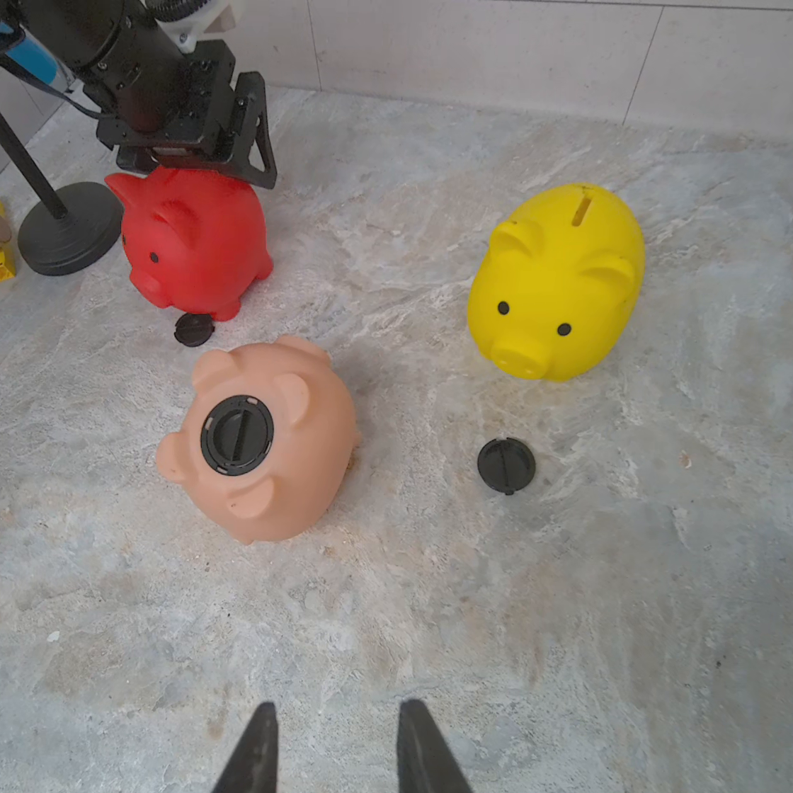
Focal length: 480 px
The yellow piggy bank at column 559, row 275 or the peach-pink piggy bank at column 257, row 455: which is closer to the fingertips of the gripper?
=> The peach-pink piggy bank.
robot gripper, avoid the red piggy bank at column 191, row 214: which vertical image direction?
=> Down.
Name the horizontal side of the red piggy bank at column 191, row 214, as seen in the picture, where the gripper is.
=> Right.
